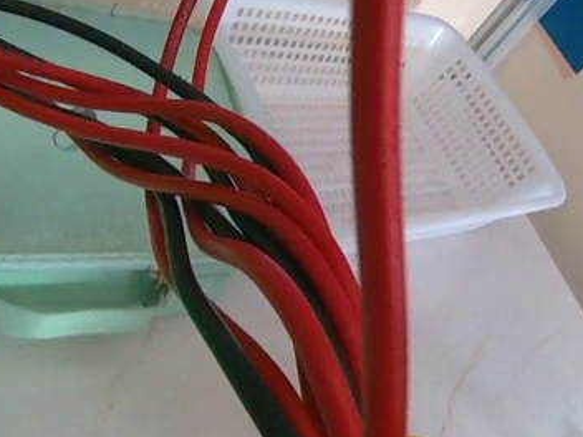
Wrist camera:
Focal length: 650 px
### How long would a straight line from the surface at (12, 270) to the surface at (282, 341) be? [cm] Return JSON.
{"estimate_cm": 22.1}

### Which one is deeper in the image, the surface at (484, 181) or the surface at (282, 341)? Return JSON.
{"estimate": "surface at (484, 181)"}

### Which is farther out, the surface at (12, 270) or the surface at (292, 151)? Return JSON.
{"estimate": "surface at (292, 151)"}

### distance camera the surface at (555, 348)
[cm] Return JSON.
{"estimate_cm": 66.9}

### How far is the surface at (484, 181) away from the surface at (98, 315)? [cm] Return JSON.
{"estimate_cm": 46.5}

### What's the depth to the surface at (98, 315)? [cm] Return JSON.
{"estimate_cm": 40.0}

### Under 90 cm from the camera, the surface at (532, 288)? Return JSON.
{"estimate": true}

